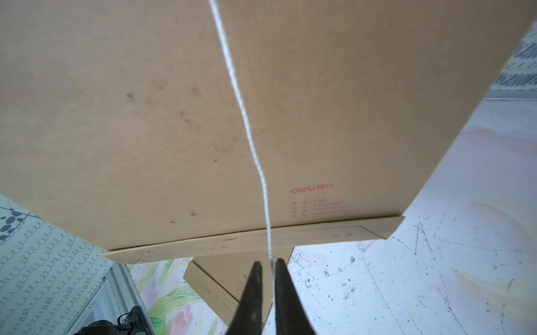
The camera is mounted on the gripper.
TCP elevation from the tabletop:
0.289 m
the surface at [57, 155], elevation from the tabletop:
0.368 m
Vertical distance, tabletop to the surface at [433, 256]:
0.000 m
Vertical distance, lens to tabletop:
0.385 m
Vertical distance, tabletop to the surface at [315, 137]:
0.324 m
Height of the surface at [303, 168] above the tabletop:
0.309 m
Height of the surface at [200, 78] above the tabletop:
0.364 m
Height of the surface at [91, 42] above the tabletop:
0.386 m
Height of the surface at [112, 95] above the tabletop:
0.374 m
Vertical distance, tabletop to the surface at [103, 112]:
0.371 m
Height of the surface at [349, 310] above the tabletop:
0.000 m
